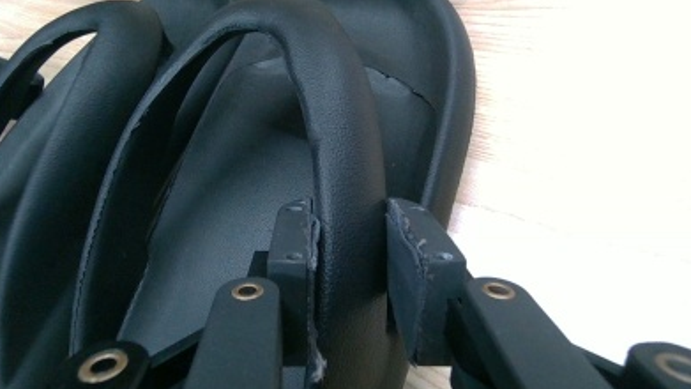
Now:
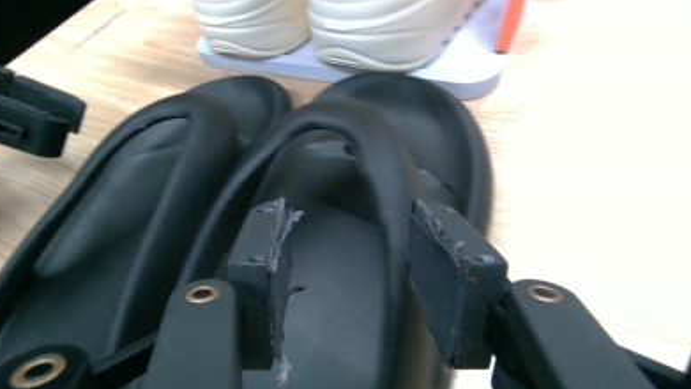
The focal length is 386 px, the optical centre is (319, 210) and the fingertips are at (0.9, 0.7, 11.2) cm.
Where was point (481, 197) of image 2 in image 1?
[459, 105]
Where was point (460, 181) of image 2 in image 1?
[433, 88]
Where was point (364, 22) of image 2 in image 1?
out of view
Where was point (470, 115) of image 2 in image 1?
[452, 6]
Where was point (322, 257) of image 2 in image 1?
[272, 192]
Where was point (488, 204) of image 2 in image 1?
[471, 109]
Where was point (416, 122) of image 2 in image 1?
[384, 19]
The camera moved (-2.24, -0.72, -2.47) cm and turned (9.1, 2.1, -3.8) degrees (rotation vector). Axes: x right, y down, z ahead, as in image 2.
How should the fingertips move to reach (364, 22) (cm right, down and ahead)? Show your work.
Match in image 1: out of view, so can't triangulate
Depth ~ 21.2 cm
Right of the camera = (x - centre x) * depth / focal length = (364 - 319) * 21.2 / 386 = 2.5 cm
Down from the camera = (y - centre y) * depth / focal length = (22 - 210) * 21.2 / 386 = -10.3 cm
Offset = (right, down, depth) - fingertips = (2.5, -10.3, 21.2) - (0.9, 0.7, 11.2) = (1.6, -11.0, 10.0) cm
Between the fingers? no
